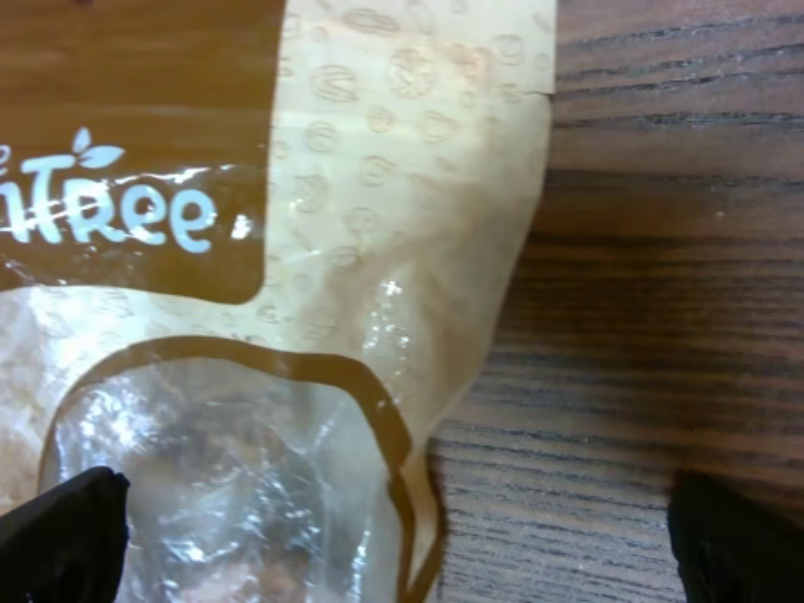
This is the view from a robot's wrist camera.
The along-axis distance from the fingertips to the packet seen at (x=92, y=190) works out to 2 centimetres.
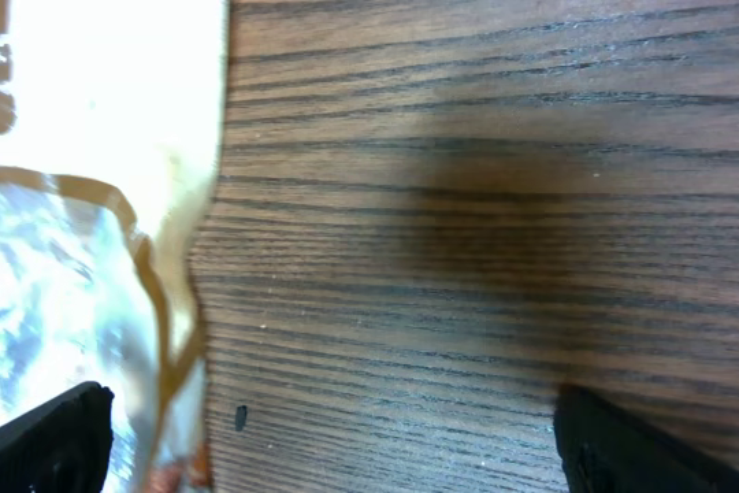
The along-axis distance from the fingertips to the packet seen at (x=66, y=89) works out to 6 centimetres.
